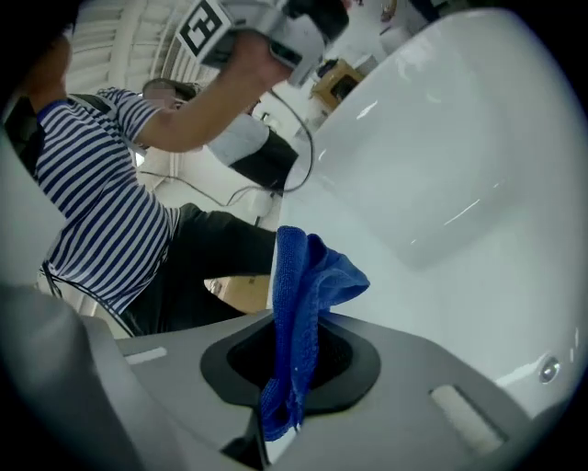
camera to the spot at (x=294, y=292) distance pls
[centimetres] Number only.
8.5
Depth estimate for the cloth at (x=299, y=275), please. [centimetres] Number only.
9.2
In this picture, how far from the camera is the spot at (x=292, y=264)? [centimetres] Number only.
9.3
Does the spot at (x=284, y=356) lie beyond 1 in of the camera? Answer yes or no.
yes
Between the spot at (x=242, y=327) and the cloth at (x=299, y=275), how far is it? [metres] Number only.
0.047
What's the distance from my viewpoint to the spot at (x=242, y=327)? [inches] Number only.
2.6
